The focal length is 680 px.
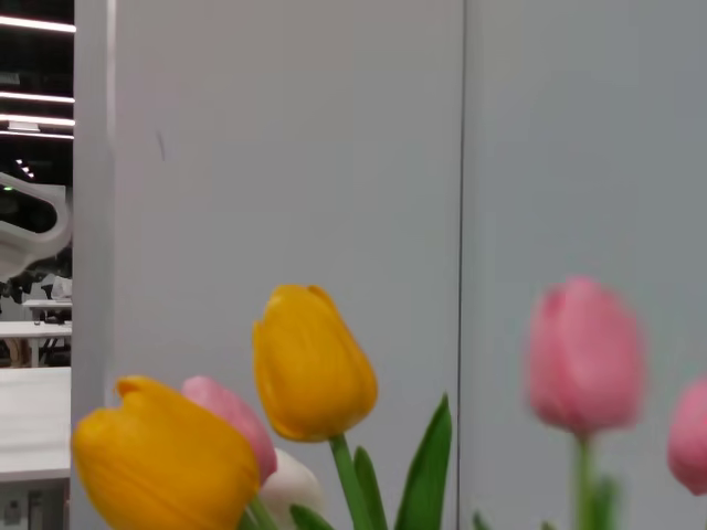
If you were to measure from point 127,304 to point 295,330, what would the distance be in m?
0.511

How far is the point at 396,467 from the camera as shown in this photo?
79.9cm

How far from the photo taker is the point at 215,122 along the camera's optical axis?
0.692m

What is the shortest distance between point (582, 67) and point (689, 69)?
11.4 cm

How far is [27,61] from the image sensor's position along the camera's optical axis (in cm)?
515.5

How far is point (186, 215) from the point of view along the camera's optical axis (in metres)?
0.688

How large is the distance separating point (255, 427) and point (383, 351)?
55.7 centimetres

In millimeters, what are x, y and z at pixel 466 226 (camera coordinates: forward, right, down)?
(813, 155, -38)

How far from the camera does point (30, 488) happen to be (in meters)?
1.339

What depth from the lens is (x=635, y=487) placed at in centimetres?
63.9

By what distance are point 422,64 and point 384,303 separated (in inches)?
10.68

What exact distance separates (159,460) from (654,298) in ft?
1.837

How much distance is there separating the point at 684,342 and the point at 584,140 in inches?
8.35

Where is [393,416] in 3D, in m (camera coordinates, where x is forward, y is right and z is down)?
(0.793, 0.067, 0.183)

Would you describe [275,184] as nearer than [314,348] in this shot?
No

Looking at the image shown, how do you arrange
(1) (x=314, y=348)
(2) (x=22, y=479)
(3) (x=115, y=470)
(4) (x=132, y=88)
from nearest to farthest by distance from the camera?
(3) (x=115, y=470), (1) (x=314, y=348), (4) (x=132, y=88), (2) (x=22, y=479)

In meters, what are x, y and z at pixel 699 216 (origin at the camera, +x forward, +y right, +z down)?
(0.571, 0.300, -0.034)

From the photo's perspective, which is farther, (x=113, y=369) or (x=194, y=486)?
(x=113, y=369)

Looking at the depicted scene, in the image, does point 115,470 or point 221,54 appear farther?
point 221,54

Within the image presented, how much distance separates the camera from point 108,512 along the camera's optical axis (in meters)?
0.152

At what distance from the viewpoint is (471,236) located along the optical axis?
0.806m

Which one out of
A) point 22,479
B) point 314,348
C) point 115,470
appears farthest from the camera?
point 22,479

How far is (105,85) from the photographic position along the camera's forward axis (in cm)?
66.8
